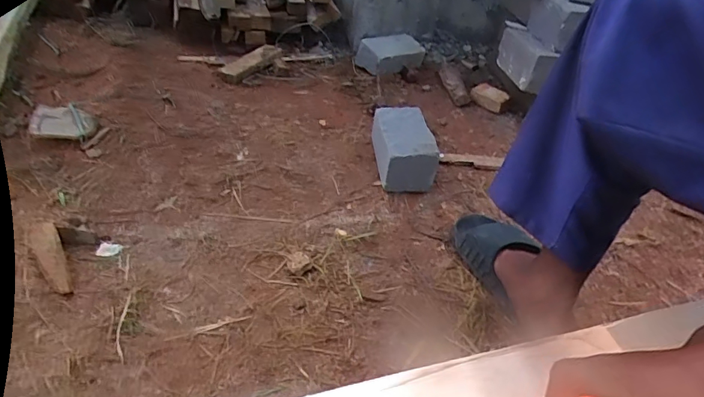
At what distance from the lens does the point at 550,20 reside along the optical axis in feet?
3.711

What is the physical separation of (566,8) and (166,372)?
111.4cm

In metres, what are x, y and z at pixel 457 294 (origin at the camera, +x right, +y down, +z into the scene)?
(0.171, 0.156, 0.756)

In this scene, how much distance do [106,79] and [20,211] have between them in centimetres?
47.2

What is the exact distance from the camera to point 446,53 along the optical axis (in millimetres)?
1582

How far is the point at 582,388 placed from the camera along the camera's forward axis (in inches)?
9.10

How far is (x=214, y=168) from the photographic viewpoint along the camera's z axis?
954 millimetres

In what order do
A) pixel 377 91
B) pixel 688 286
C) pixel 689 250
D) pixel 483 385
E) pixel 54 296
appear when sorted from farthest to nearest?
pixel 377 91 → pixel 689 250 → pixel 688 286 → pixel 54 296 → pixel 483 385

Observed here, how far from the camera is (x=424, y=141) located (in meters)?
0.936

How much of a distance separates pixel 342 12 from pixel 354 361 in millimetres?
1265

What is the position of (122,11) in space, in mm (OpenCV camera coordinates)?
(-702, -572, 1429)

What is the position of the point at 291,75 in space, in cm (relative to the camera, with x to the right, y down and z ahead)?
(-17.3, -35.3, 134.0)

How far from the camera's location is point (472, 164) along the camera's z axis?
41.96 inches

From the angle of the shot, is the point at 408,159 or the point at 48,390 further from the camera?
the point at 408,159

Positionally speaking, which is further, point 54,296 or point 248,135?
point 248,135

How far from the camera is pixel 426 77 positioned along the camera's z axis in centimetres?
143.7

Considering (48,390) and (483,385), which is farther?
(48,390)

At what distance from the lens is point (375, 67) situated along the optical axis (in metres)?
1.409

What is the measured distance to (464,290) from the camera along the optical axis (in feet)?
2.497

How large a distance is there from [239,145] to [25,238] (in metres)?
0.417

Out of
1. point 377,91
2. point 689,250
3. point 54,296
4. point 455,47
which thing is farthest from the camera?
point 455,47

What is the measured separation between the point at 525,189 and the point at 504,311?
218 millimetres

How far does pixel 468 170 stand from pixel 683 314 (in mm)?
613
